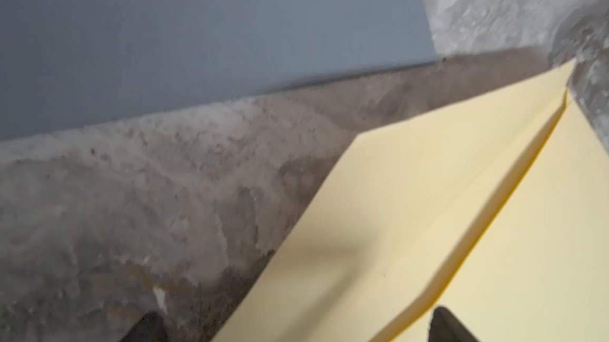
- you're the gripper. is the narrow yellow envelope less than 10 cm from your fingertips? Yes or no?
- yes
